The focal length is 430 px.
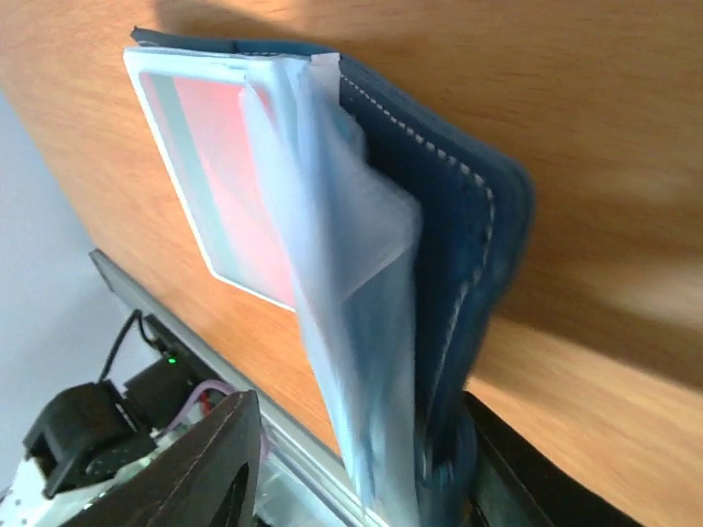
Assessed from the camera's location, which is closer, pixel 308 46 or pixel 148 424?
pixel 308 46

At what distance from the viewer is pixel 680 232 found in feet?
0.22

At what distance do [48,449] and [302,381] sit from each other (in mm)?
297

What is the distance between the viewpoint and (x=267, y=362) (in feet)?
0.90

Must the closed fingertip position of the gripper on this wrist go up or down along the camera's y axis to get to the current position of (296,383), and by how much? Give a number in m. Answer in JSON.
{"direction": "down", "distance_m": 0.039}

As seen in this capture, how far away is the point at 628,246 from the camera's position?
0.244 ft

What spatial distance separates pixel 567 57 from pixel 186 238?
0.778 ft

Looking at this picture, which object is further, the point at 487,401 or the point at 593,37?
the point at 487,401

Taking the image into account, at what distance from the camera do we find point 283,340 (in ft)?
0.75

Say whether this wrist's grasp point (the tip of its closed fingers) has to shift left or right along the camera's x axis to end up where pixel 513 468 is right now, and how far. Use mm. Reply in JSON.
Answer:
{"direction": "right", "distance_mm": 23}

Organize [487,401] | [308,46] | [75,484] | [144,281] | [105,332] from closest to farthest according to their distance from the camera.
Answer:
[308,46] < [487,401] < [75,484] < [144,281] < [105,332]

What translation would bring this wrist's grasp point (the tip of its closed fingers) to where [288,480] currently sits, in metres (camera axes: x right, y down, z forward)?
(-0.058, 0.177, 0.316)

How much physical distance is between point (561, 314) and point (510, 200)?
0.03m

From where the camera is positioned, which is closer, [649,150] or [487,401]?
[649,150]

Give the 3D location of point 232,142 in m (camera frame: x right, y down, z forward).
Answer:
(-0.035, -0.035, 0.129)

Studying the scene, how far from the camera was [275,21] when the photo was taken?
0.354 feet

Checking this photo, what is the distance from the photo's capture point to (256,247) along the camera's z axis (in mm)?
161

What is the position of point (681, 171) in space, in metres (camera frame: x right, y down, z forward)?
(0.049, -0.013, 0.063)

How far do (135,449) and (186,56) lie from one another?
397 millimetres

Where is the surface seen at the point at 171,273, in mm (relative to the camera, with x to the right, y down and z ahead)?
(-138, 11, 337)

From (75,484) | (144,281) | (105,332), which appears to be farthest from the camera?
(105,332)

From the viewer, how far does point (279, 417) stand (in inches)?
12.64

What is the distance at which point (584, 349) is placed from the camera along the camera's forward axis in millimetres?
93

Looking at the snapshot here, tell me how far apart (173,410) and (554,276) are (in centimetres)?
42.5

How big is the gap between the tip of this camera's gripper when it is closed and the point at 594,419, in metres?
0.06

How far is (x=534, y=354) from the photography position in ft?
0.34

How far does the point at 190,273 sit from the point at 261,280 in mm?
140
